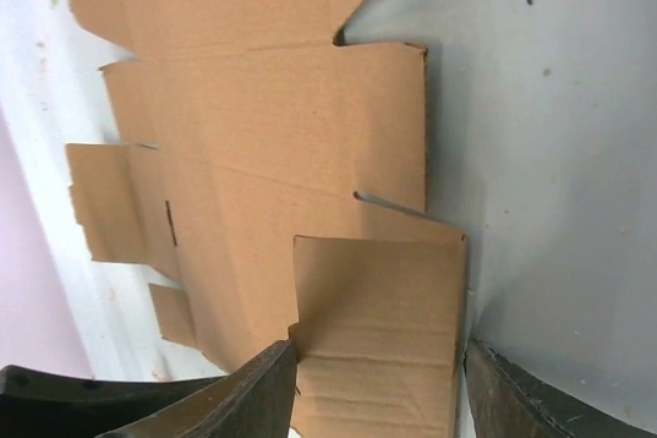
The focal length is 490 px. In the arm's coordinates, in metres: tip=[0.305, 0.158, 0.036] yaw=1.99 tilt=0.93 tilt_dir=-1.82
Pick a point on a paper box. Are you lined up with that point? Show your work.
Paper box: at (270, 133)
Going straight down, the gripper lands at: (391, 335)
Offset right in the picture ≈ -0.087 m
Offset up in the picture ≈ 0.054 m
Picture right, in the arm's axes = (cos(yaw), sin(yaw)) = (cos(1.99), sin(1.99)) = (-0.407, 0.913)
Picture up, in the arm's axes = (-sin(yaw), cos(yaw)) = (-0.913, -0.407)
Move = offset right × picture right + offset up × picture up = -0.087 × (-0.407, 0.913) + 0.054 × (-0.913, -0.407) = (-0.014, -0.101) m
New position = tip + move = (0.305, 0.158) + (-0.014, -0.101) = (0.291, 0.057) m
Distance to move = √((-0.014)² + (-0.101)²) = 0.102 m
Lined up (within 0.02 m)? 0.102 ≥ 0.02, so no
